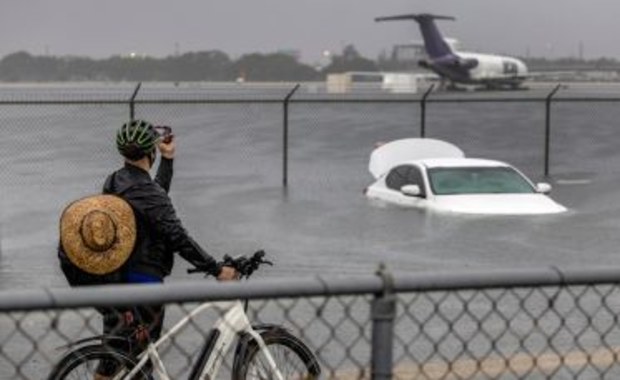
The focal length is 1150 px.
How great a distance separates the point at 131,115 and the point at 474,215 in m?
8.49

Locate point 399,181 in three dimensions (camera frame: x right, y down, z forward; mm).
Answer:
(1489, -141, 19141)

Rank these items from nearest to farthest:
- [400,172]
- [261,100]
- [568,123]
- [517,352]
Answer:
[517,352]
[400,172]
[261,100]
[568,123]

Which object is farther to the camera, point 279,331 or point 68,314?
point 68,314

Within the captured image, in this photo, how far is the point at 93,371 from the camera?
5.42m

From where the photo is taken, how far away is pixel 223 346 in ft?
18.0

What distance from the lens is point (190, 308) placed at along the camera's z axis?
29.5 ft

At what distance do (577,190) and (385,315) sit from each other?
845 inches

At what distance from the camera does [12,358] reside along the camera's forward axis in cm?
816

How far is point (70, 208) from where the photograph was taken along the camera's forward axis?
18.1 ft

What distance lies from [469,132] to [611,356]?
55.5 m

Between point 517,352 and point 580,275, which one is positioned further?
point 517,352

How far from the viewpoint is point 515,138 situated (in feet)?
182

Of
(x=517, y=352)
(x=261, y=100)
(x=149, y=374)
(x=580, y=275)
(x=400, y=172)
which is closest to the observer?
(x=580, y=275)

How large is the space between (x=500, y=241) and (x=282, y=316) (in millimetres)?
6370

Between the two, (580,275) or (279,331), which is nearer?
(580,275)

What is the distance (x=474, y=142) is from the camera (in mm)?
52719

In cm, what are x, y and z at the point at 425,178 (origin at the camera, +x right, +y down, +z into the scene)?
(184, -18, 1834)

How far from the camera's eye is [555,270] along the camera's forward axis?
3.83m

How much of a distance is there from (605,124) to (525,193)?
5619 cm

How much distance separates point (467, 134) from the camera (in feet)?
199

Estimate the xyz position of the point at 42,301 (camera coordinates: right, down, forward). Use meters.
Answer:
(-0.76, 0.32, 3.26)

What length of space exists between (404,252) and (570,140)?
40.2m
